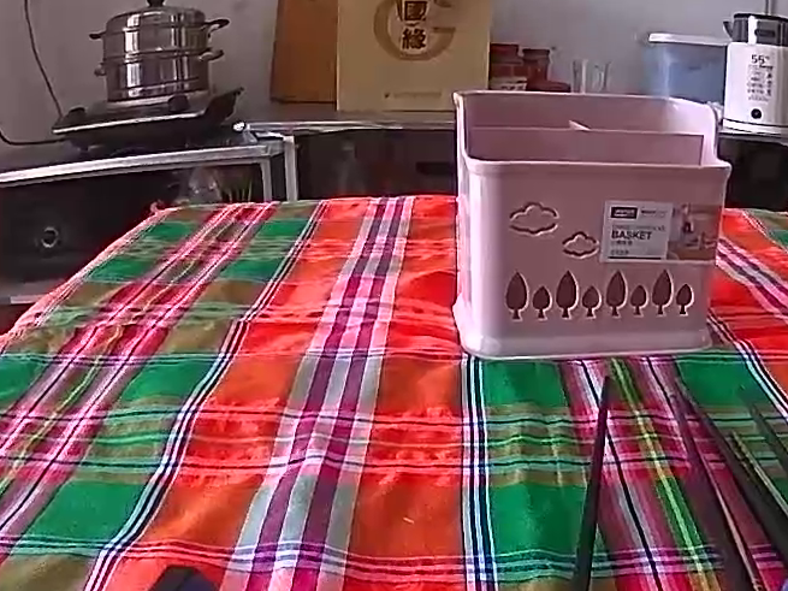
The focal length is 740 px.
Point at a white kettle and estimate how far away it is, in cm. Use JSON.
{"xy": [762, 57], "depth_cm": 127.2}
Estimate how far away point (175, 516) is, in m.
0.27
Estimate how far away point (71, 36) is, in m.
1.47
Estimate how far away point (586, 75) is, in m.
1.57
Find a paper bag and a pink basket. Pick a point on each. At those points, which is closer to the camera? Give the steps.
Paper bag: at (414, 19), depth ≈ 135.3 cm
Pink basket: at (587, 198), depth ≈ 37.8 cm
Compare the depths: 37.8 < 135.3
Closer to the camera: pink basket
